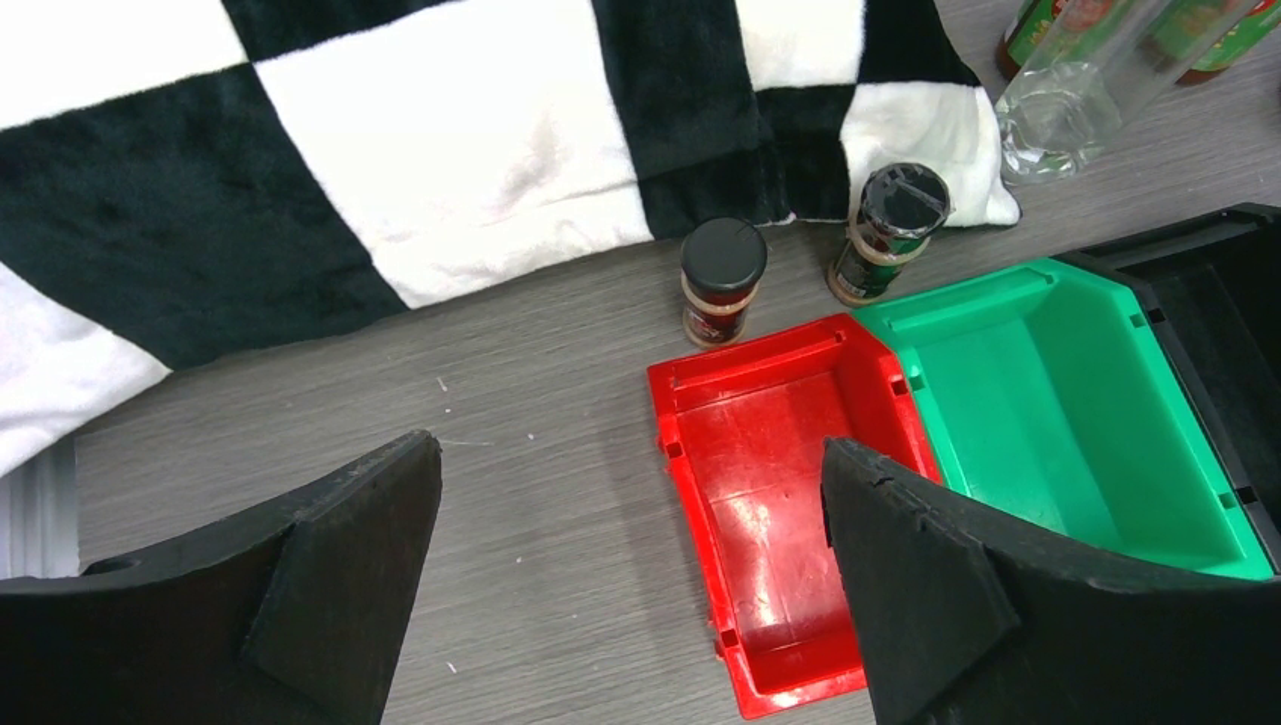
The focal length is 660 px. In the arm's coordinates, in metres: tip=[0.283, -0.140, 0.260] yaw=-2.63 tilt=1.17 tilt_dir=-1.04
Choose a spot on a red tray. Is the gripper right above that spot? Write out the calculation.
Red tray: at (802, 385)
Going straight down, the gripper lands at: (657, 520)
Gap right in the picture ≈ 0.088 m
Gap up in the picture ≈ 0.078 m
Picture right, in the arm's axes = (cos(yaw), sin(yaw)) = (cos(-2.63), sin(-2.63)) = (-0.872, -0.490)
Picture up, in the arm's axes = (-sin(yaw), cos(yaw)) = (0.490, -0.872)
Move = gap right × picture right + gap up × picture up = 0.088 × (-0.872, -0.490) + 0.078 × (0.490, -0.872) = (-0.039, -0.111) m
New position = tip + move = (0.283, -0.140) + (-0.039, -0.111) = (0.244, -0.251) m
Length of the move = √((-0.039)² + (-0.111)²) = 0.118 m
Lined up (within 0.02 m)? 0.118 ≥ 0.02, so no
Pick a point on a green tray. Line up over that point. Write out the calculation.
Green tray: at (1070, 444)
Going straight down, the gripper lands at: (657, 520)
Gap right in the picture ≈ 0.239 m
Gap up in the picture ≈ 0.040 m
Picture right, in the arm's axes = (cos(yaw), sin(yaw)) = (cos(-2.63), sin(-2.63)) = (-0.872, -0.490)
Picture up, in the arm's axes = (-sin(yaw), cos(yaw)) = (0.490, -0.872)
Move = gap right × picture right + gap up × picture up = 0.239 × (-0.872, -0.490) + 0.040 × (0.490, -0.872) = (-0.189, -0.152) m
New position = tip + move = (0.283, -0.140) + (-0.189, -0.152) = (0.094, -0.292) m
Length of the move = √((-0.189)² + (-0.152)²) = 0.243 m
Lined up before moving (within 0.02 m)? 0.243 ≥ 0.02, so no
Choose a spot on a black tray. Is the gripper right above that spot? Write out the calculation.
Black tray: at (1198, 268)
Going straight down, the gripper lands at: (657, 520)
Gap right in the picture ≈ 0.332 m
Gap up in the picture ≈ 0.146 m
Picture right, in the arm's axes = (cos(yaw), sin(yaw)) = (cos(-2.63), sin(-2.63)) = (-0.872, -0.490)
Picture up, in the arm's axes = (-sin(yaw), cos(yaw)) = (0.490, -0.872)
Move = gap right × picture right + gap up × picture up = 0.332 × (-0.872, -0.490) + 0.146 × (0.490, -0.872) = (-0.218, -0.290) m
New position = tip + move = (0.283, -0.140) + (-0.218, -0.290) = (0.065, -0.430) m
Length of the move = √((-0.218)² + (-0.290)²) = 0.363 m
Lined up (within 0.02 m)? 0.363 ≥ 0.02, so no
